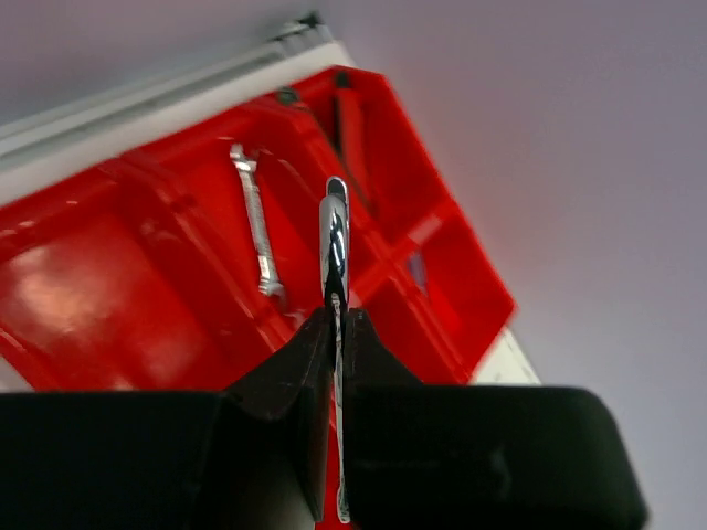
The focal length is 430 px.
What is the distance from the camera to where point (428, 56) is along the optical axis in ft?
1.437

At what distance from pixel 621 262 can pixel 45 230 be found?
494mm

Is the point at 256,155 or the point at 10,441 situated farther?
the point at 256,155

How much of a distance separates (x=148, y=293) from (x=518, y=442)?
0.327 meters

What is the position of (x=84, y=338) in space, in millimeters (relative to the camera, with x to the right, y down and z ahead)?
(-181, 45, 285)

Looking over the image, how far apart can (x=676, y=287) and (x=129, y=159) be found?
49.1cm

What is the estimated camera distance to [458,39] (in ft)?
1.348

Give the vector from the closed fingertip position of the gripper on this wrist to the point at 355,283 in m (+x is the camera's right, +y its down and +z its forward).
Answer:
(0.005, -0.007, 0.190)

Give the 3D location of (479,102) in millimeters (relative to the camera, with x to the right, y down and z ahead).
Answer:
(124, -170, 432)

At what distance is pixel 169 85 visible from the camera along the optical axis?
1.258 feet

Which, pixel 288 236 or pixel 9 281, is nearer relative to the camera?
pixel 9 281

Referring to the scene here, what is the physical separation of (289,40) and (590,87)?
30.9cm

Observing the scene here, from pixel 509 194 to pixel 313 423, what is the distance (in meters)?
0.428

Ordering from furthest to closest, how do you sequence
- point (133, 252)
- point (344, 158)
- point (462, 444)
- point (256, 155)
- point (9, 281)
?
point (344, 158)
point (256, 155)
point (133, 252)
point (9, 281)
point (462, 444)

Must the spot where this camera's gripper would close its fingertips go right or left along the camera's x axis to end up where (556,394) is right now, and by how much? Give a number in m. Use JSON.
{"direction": "right", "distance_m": 0.022}

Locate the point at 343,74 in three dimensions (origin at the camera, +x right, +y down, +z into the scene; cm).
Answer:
(-1.3, -19.0, 41.5)

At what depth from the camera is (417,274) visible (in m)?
0.456

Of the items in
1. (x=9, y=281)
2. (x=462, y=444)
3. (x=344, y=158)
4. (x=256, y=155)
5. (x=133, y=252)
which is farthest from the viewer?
(x=344, y=158)

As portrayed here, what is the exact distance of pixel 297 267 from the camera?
1.298 ft

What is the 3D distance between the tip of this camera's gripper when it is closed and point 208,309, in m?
0.186

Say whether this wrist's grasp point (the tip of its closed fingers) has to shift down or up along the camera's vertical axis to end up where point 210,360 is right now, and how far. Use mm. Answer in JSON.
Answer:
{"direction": "down", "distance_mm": 53}

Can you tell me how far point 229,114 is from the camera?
34.6 cm

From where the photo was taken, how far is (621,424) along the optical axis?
561 mm

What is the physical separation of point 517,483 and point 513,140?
45.3 centimetres

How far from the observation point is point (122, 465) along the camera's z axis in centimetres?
3.1

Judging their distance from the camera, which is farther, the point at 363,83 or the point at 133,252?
the point at 363,83

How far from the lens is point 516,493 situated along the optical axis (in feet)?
0.097
